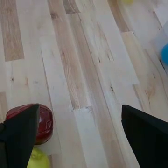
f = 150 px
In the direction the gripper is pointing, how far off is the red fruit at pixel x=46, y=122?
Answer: about 12.7 cm
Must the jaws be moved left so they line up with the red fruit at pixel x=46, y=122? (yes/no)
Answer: yes
